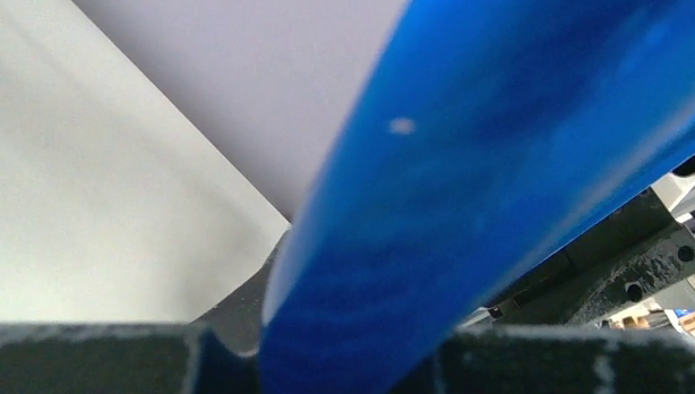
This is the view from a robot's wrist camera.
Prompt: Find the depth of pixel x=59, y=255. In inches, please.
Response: 18.1 inches.

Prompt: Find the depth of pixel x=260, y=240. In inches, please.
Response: 27.9 inches.

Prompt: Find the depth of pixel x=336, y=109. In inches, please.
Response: 29.5 inches.

